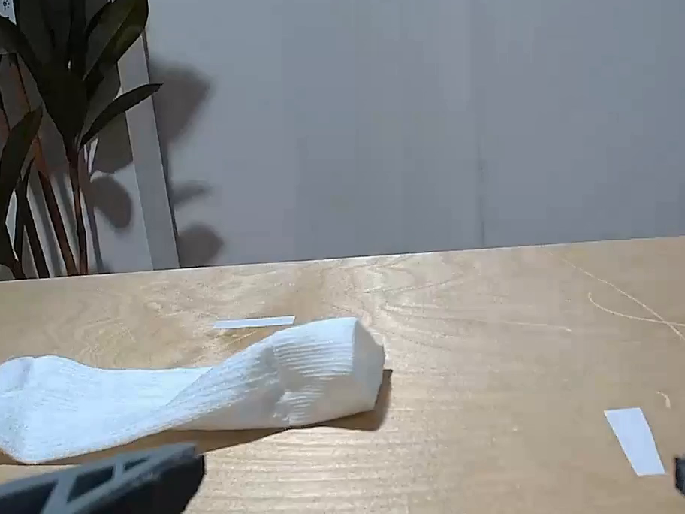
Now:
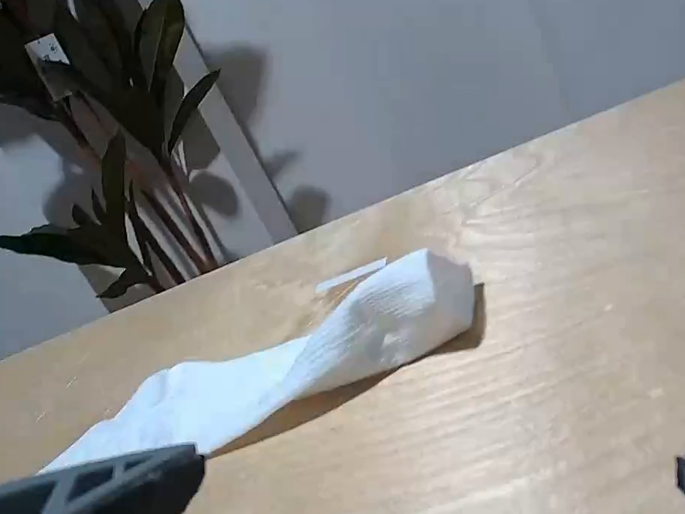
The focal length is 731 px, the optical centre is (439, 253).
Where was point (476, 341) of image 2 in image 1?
[373, 425]
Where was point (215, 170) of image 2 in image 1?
[120, 178]
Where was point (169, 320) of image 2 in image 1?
[43, 309]
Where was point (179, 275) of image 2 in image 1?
[45, 269]
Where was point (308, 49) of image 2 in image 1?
[253, 95]
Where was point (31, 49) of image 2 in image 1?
out of view
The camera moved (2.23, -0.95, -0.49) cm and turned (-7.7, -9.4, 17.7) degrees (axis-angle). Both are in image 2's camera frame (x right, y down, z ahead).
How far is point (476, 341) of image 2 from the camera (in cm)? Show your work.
Same point in image 1: (373, 425)
Lens distortion: small
Without the rotation = (373, 425) rotated by (7.7, 9.4, -17.7) degrees = (531, 319)
Disparity in x = 531 - 476 = 55 px
Pixels from centre = 531 - 439 = 92 px
Depth = (focal length * move right - pixels from centre * move ahead) / disparity = (731 * 2.23 - 92 * (-0.49)) / 55 = (1630.13 - (-45.08)) / 55 = 1675.21 / 55 = 30.5 cm
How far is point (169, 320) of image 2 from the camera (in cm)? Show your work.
Same point in image 1: (43, 309)
Lens distortion: too large to triangulate
Estimated depth ~ 47.6 cm
